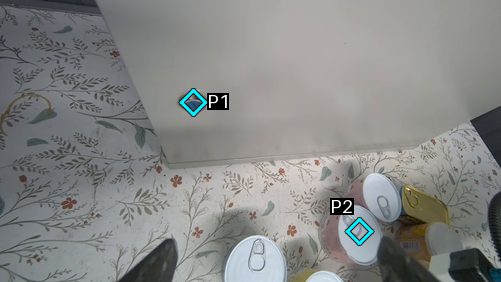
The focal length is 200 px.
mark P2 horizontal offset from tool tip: Right 127 mm
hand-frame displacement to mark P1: Left 72 mm, up 29 mm, forward 114 mm
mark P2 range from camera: 303 mm
